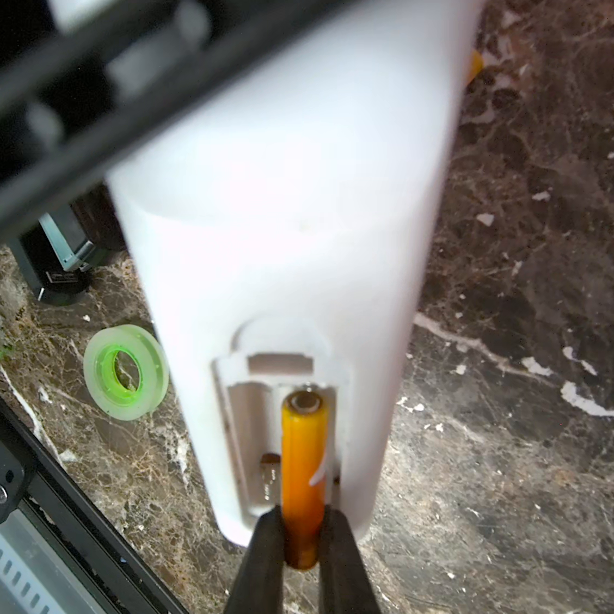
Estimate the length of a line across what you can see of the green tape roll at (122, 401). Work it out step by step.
True size ≈ 5.1 cm
Edge pixels: (118, 326), (133, 420)
Size in the image = √((133 - 118)² + (420 - 326)²) = 95 px
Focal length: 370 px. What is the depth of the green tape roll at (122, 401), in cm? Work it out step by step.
Depth = focal length × true size / size in the image = 370 × 5.1 / 95 = 19.9 cm
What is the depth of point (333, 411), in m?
0.077
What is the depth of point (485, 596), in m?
0.174
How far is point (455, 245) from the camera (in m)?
0.154
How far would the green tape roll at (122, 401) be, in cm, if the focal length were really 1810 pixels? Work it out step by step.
Depth = focal length × true size / size in the image = 1810 × 5.1 / 95 = 97.2 cm
